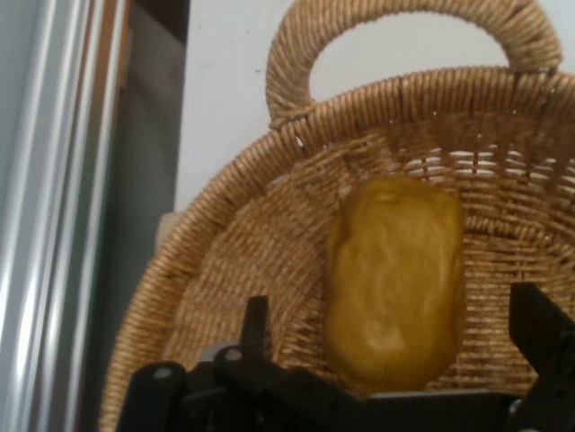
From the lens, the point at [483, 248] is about 25.1 cm away.
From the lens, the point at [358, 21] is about 18.1 cm away.
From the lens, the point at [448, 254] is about 21.5 cm away.
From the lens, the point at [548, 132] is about 21.2 cm away.
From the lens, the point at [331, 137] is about 23.1 cm away.
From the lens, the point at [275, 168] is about 23.6 cm away.
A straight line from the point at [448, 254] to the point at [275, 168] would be 8.0 cm long.
